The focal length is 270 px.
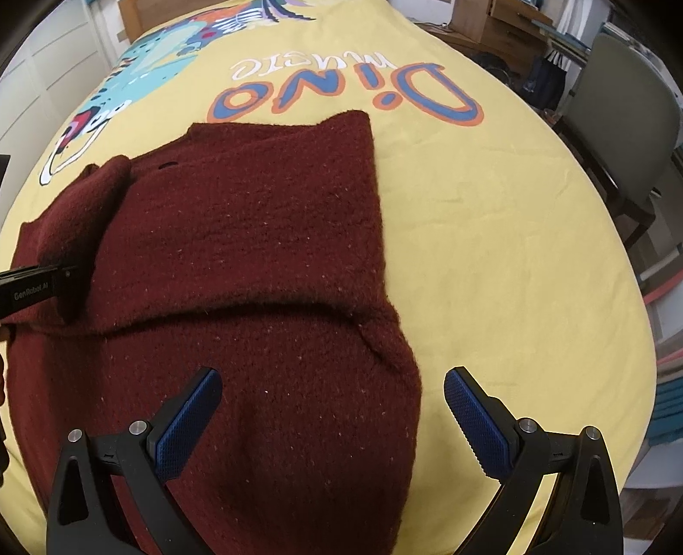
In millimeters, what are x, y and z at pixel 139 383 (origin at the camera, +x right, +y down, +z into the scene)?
(-138, 70, 134)

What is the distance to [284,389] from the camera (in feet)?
0.455

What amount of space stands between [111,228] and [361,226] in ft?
0.745

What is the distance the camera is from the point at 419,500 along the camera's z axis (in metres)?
0.117

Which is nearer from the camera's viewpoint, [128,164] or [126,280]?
[126,280]

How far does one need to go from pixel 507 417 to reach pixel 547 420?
12.8 cm

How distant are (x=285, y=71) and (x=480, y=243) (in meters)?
0.359

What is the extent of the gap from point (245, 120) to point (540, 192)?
1.071 ft

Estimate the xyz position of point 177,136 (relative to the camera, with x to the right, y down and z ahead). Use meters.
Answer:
(-0.190, -0.169, 0.238)

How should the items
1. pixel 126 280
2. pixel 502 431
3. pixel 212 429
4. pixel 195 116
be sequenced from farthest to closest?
pixel 195 116 → pixel 126 280 → pixel 212 429 → pixel 502 431

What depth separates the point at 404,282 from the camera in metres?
0.170

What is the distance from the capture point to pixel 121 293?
0.501ft

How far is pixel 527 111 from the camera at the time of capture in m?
0.328

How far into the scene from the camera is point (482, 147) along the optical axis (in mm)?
234

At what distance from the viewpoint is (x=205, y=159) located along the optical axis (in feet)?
0.653

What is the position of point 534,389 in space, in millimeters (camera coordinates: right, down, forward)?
(137, 77, 140)

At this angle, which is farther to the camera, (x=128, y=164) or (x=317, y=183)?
(x=128, y=164)

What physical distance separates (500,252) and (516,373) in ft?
0.301

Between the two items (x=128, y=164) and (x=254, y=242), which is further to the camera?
(x=128, y=164)

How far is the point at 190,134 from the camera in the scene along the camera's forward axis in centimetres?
22.1

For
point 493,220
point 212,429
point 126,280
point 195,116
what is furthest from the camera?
point 195,116

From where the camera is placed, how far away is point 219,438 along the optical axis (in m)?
0.125

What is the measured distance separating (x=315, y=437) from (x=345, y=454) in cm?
1.9
